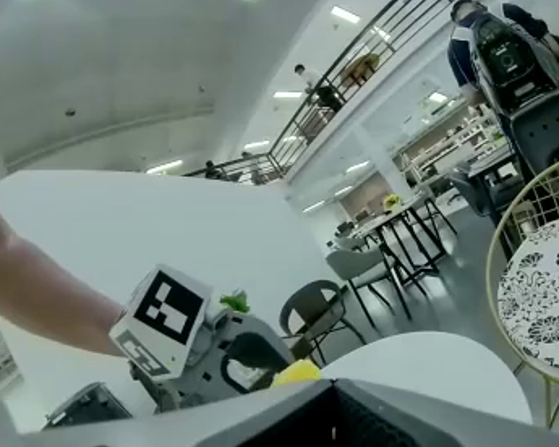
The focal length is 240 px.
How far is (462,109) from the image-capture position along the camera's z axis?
334.4cm

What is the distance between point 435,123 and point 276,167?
3790 millimetres

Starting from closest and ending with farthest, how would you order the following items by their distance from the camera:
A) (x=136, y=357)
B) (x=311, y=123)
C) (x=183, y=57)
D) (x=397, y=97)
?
(x=136, y=357) < (x=397, y=97) < (x=183, y=57) < (x=311, y=123)

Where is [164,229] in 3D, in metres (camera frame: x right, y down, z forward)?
(-1.252, 0.038, 2.676)

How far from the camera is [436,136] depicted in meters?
3.748

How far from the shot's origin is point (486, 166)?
123.4cm

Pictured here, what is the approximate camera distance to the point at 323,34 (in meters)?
4.396

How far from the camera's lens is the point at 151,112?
5175 millimetres

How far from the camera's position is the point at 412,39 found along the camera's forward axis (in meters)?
3.085

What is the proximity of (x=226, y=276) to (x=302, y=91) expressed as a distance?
15.297ft

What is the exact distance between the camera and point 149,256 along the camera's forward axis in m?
2.416

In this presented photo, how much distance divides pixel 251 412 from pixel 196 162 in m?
7.218

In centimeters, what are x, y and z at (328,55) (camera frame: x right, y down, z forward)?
(84.9, -354.4, 471.2)

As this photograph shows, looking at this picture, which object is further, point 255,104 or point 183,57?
point 255,104

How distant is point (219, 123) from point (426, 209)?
5.204 m

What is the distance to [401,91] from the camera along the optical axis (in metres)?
3.685

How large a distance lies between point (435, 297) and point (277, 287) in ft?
5.800

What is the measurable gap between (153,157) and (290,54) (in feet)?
12.829

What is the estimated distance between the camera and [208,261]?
268.1 centimetres

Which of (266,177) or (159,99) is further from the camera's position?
(266,177)

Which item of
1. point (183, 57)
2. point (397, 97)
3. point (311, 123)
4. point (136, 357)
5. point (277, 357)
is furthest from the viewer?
point (311, 123)

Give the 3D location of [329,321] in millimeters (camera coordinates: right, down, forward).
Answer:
(361, 737, 1721)

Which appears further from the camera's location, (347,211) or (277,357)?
(347,211)
